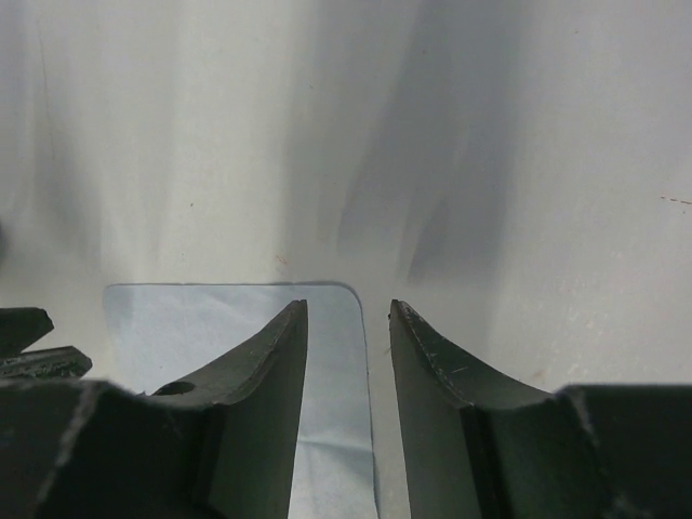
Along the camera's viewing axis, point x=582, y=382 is 145 millimeters out.
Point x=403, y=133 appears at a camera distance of 150 millimeters.
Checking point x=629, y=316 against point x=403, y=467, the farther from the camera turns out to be point x=403, y=467.
